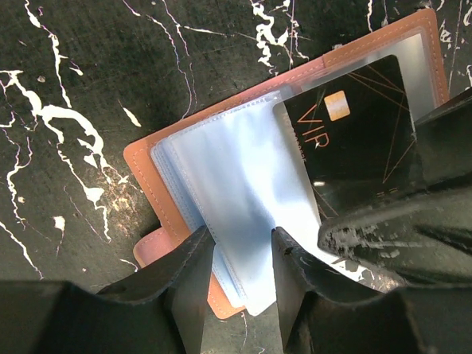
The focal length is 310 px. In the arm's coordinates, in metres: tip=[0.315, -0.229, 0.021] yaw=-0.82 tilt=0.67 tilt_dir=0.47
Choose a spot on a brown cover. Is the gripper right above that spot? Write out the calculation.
Brown cover: at (423, 20)
Going straight down, the gripper lands at: (240, 233)
Error right in the image ≈ 0.091 m
Error up in the image ≈ 0.102 m
Image right, in the arm's axes = (cos(yaw), sin(yaw)) = (cos(-0.82), sin(-0.82)) = (0.682, -0.731)
Image up, in the arm's axes = (-sin(yaw), cos(yaw)) = (0.731, 0.682)
Move = error right * image right + error up * image up = 0.091 * (0.682, -0.731) + 0.102 * (0.731, 0.682) = (0.137, 0.003) m
New position = tip + move = (0.315, -0.229) + (0.137, 0.003) = (0.452, -0.226) m
Distance to move = sqrt(0.137^2 + 0.003^2) = 0.137 m
Lined up (within 0.02 m)? 0.137 >= 0.02, so no
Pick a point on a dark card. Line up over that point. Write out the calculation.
Dark card: at (352, 125)
Going straight down, the gripper lands at: (240, 233)
Error right in the image ≈ 0.049 m
Error up in the image ≈ 0.051 m
Image right, in the arm's axes = (cos(yaw), sin(yaw)) = (cos(-0.82), sin(-0.82)) = (0.682, -0.731)
Image up, in the arm's axes = (-sin(yaw), cos(yaw)) = (0.731, 0.682)
Move = error right * image right + error up * image up = 0.049 * (0.682, -0.731) + 0.051 * (0.731, 0.682) = (0.071, -0.001) m
New position = tip + move = (0.315, -0.229) + (0.071, -0.001) = (0.386, -0.230) m
Distance to move = sqrt(0.071^2 + (-0.001)^2) = 0.071 m
Lined up before moving (within 0.02 m)? 0.071 >= 0.02, so no
